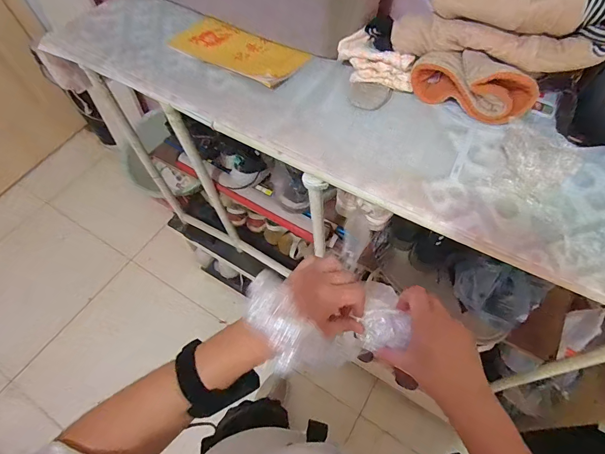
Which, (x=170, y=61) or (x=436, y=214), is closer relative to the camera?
(x=436, y=214)

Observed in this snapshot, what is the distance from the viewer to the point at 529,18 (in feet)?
1.515

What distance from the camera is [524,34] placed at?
493mm

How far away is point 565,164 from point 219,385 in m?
0.514

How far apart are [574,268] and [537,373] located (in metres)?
0.417

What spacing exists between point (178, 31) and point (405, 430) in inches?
53.98

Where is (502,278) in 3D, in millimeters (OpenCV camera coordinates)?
(403, 102, 697)

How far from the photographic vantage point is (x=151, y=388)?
1.246ft

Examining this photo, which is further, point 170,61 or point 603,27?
point 170,61

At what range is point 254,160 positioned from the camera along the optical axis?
0.917 m

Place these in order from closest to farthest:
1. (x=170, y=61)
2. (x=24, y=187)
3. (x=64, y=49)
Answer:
(x=170, y=61), (x=64, y=49), (x=24, y=187)

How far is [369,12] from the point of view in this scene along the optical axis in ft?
1.964

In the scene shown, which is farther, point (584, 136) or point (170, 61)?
point (170, 61)

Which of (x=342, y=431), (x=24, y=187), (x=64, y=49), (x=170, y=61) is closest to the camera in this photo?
(x=170, y=61)

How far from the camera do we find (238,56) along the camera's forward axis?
26.36 inches

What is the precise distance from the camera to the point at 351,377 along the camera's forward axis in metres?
1.399

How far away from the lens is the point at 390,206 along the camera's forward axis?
0.513 metres

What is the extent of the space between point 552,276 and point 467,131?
0.258 m

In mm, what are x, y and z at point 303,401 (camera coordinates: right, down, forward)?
(9, 670, 1405)

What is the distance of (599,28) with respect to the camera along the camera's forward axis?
45.0cm

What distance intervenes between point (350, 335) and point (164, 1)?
75.8 cm

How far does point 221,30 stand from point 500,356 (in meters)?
1.038

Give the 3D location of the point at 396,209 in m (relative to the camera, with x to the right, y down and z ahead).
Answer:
(0.137, -0.025, 0.508)
